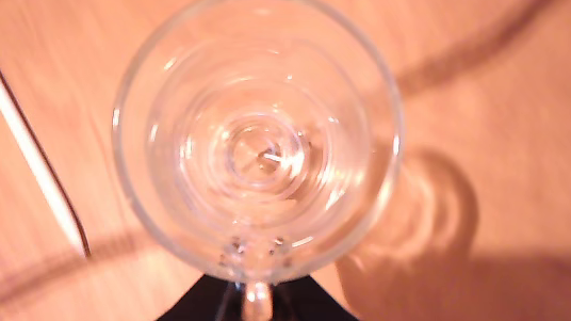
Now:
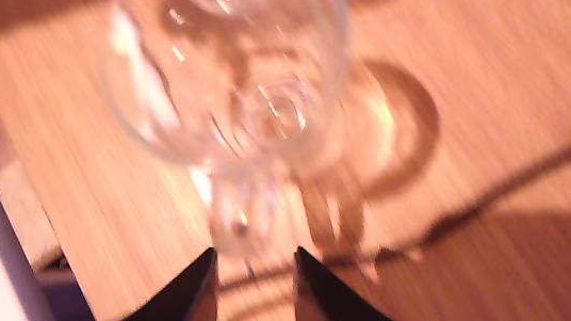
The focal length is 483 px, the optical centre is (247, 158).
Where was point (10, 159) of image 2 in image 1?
out of view
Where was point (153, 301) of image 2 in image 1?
on the gripper
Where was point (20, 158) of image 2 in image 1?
out of view
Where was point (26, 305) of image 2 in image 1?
out of view
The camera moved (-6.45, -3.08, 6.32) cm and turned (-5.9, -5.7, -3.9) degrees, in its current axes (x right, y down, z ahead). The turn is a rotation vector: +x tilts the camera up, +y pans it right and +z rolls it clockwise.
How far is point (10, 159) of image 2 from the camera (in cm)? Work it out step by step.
Same point in image 1: out of view, so can't triangulate
Estimated depth ≈ 27.2 cm
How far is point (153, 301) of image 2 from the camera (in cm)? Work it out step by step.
Same point in image 1: it moves with the camera, so can't triangulate
Estimated depth ≈ 9.9 cm
